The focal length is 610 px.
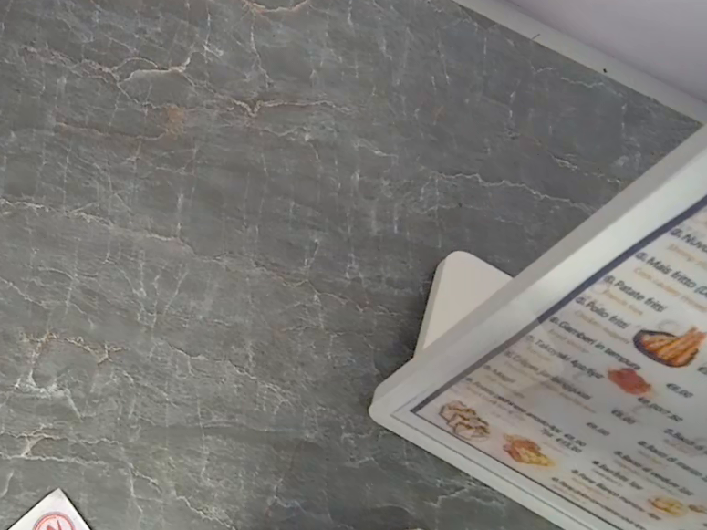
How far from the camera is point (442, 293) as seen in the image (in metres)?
0.365

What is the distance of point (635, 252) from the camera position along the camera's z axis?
24.1 centimetres

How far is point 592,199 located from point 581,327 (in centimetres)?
19.8

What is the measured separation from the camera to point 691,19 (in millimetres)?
490

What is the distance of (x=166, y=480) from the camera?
0.930 ft

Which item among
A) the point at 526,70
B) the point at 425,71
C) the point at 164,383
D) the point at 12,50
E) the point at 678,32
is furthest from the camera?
the point at 678,32

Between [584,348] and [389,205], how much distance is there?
14.6 centimetres

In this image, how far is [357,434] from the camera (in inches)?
13.14

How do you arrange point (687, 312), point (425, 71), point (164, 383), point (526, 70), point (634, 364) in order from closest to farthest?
point (687, 312) < point (634, 364) < point (164, 383) < point (425, 71) < point (526, 70)

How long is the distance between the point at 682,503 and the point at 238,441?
0.654ft

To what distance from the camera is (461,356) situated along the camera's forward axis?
291 mm

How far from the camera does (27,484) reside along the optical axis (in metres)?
0.254

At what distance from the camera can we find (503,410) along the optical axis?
12.22 inches

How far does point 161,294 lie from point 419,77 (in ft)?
0.694

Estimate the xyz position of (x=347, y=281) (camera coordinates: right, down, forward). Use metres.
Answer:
(-0.007, 0.010, 0.360)

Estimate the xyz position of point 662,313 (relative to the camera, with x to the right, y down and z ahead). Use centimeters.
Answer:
(10.0, 1.8, 25.5)

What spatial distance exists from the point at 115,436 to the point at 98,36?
0.216 metres

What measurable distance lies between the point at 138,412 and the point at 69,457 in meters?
0.040

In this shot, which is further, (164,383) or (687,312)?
(164,383)

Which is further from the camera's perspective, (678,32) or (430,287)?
(678,32)

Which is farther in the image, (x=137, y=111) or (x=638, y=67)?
(x=638, y=67)

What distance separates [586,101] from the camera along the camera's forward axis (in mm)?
472

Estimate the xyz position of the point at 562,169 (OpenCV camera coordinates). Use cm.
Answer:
(11.8, -5.2, 44.6)
